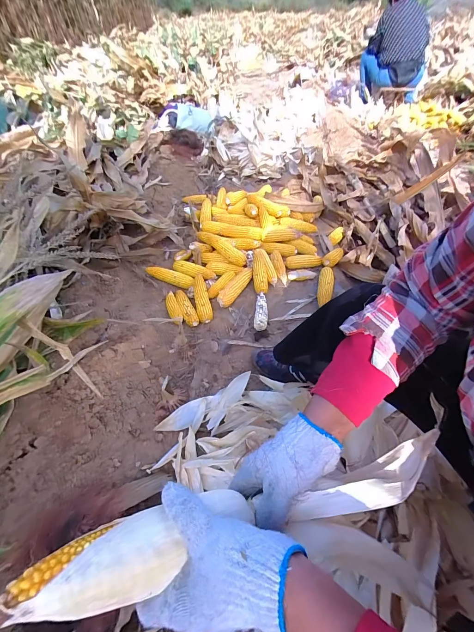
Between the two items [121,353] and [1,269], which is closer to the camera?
[1,269]

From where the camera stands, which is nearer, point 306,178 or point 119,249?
point 119,249

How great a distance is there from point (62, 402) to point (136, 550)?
64.1 centimetres

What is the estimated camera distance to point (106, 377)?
0.829 meters

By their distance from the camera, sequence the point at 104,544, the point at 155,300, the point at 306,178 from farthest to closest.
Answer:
the point at 306,178 > the point at 155,300 > the point at 104,544

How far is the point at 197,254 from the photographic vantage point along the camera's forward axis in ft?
3.832

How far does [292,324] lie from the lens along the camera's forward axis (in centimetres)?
99.6

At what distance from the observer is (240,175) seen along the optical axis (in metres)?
1.796

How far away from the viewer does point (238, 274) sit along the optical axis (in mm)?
1092

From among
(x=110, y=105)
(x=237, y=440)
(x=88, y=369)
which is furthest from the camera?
(x=110, y=105)

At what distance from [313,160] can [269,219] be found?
92.1 centimetres

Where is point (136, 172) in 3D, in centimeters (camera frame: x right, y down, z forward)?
(-55.2, -78.5, 158.0)

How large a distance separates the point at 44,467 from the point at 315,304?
0.901m

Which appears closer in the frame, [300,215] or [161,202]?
[300,215]

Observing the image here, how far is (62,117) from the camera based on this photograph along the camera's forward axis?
186.4cm

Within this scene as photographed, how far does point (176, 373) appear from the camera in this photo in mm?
880

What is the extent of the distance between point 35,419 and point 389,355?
0.784 m

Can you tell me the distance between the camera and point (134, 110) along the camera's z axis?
7.530 feet

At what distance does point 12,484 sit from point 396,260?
124.1cm

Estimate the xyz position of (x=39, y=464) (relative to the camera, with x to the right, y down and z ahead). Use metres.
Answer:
(-0.438, 0.331, 0.642)

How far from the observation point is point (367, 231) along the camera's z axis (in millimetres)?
1234

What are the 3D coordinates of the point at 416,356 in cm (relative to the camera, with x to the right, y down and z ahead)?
(20.8, 4.7, 33.5)

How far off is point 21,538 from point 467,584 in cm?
77.2
